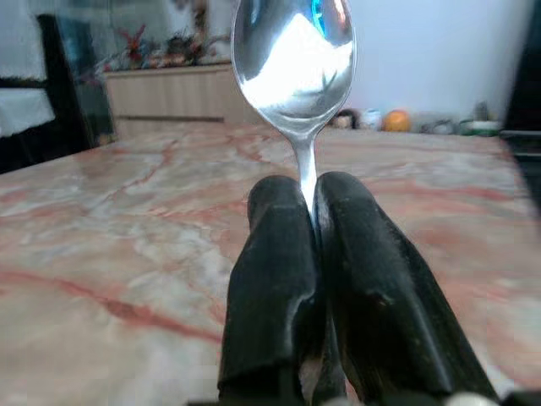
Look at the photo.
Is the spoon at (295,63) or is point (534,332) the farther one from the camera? point (534,332)
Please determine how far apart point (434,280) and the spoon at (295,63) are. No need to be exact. approximately 7 cm
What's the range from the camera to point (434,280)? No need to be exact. approximately 8 cm
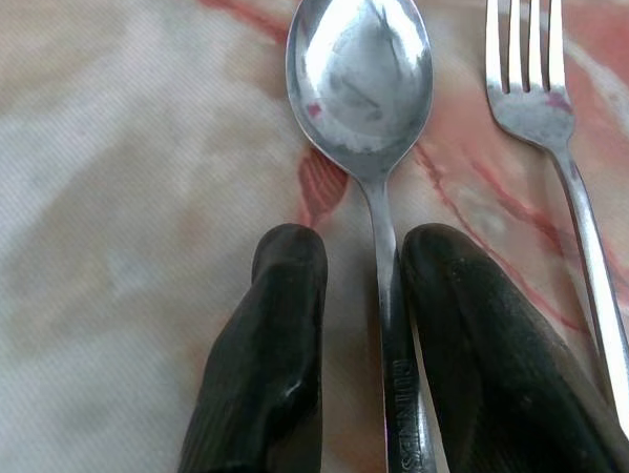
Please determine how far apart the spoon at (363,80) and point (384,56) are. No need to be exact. approximately 1 cm
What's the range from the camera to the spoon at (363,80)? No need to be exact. approximately 12 cm
